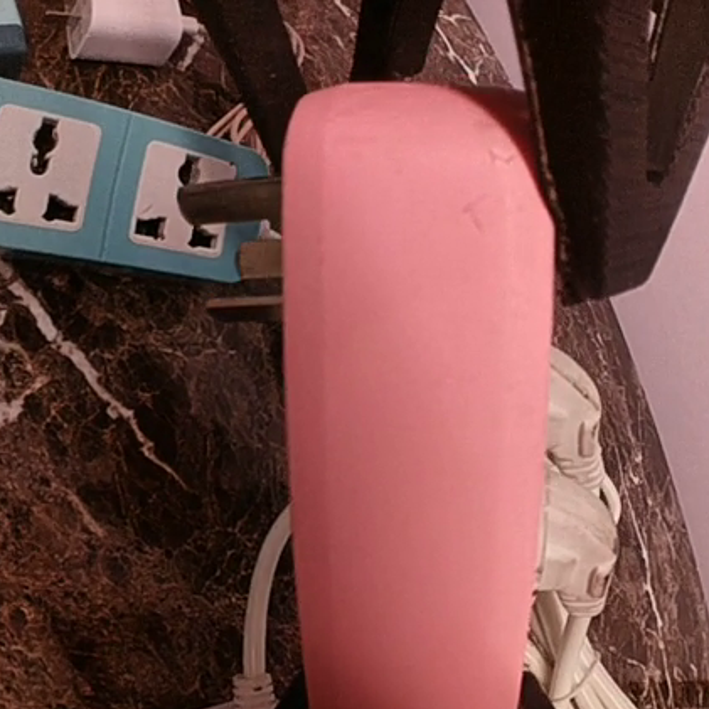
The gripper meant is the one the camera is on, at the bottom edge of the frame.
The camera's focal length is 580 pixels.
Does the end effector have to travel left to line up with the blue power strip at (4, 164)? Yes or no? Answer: yes
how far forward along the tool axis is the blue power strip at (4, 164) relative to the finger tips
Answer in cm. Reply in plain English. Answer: The gripper's remaining advance to be level with the blue power strip at (4, 164) is 7.7 centimeters.
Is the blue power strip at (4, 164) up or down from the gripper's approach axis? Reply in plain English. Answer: To aim directly at the blue power strip at (4, 164), the end effector must shift, in its own frame, up.
